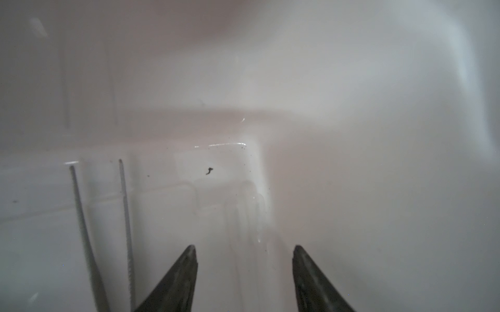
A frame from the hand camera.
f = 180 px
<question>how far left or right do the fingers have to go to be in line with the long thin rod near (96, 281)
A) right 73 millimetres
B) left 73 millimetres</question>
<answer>B)</answer>
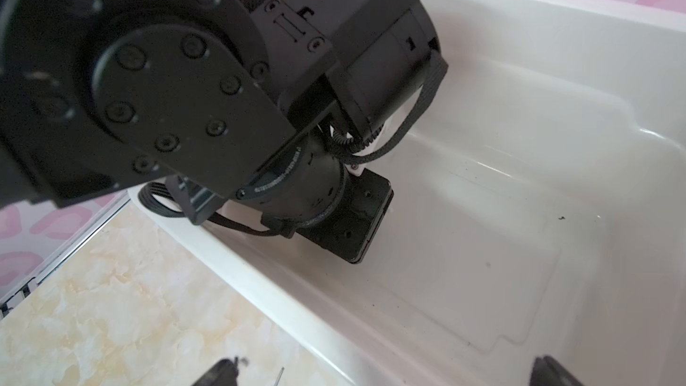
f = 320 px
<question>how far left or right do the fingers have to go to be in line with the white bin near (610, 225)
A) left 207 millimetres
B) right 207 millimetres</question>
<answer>B)</answer>
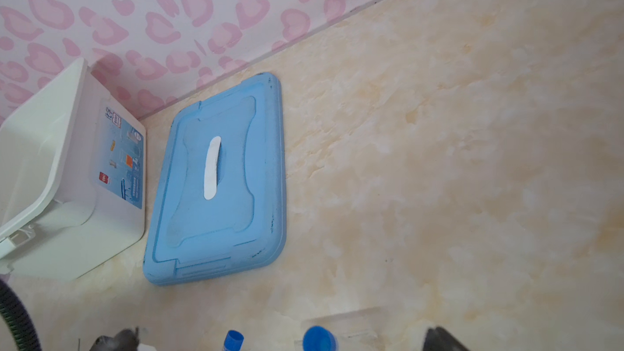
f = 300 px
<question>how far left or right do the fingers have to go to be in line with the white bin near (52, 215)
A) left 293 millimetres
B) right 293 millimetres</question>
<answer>A)</answer>
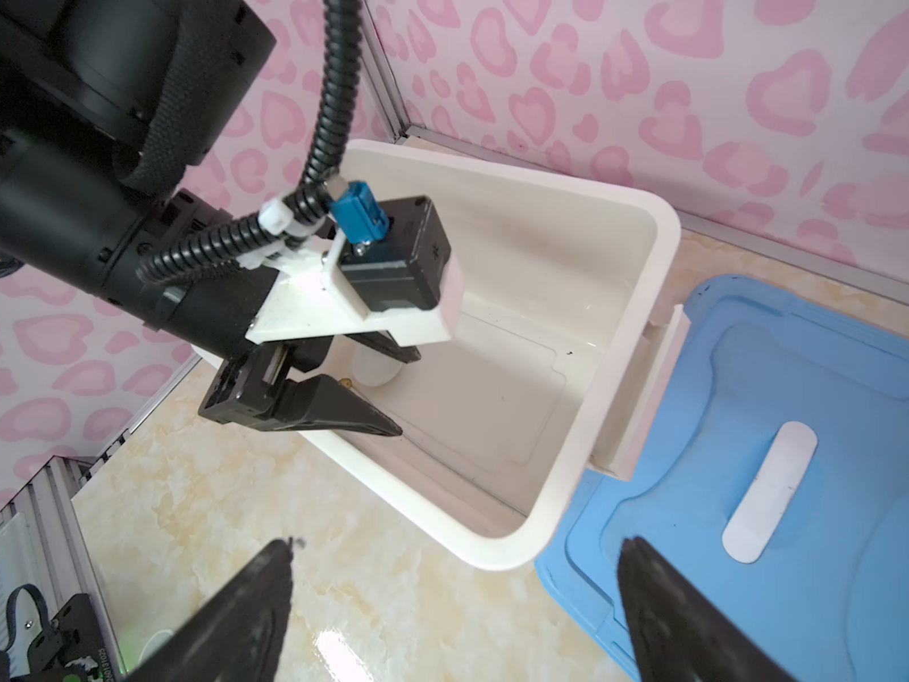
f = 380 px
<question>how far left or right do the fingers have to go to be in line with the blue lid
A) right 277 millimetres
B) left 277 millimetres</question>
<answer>A)</answer>
